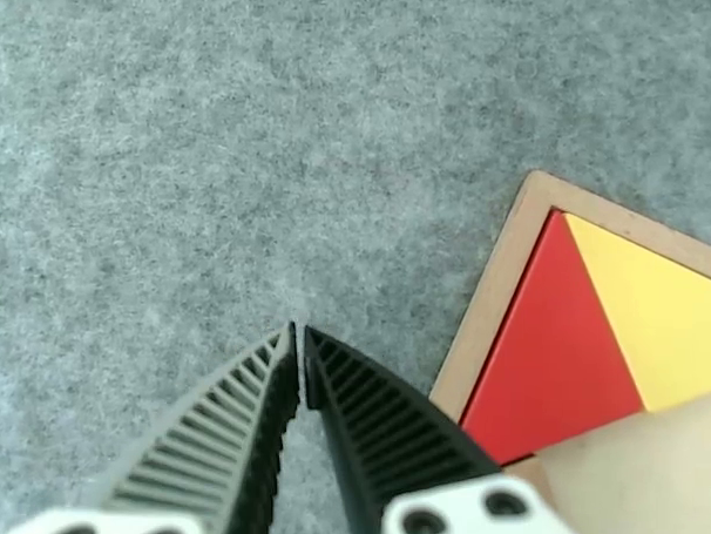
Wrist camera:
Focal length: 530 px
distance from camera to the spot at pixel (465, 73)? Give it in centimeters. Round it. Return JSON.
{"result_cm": 20}

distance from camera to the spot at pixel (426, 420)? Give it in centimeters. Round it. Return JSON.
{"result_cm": 9}

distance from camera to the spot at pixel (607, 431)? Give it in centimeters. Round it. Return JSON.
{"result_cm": 17}

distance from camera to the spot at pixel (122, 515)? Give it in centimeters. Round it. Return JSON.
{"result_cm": 7}

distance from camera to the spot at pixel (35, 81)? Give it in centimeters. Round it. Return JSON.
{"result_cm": 19}

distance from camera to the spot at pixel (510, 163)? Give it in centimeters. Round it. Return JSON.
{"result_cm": 19}

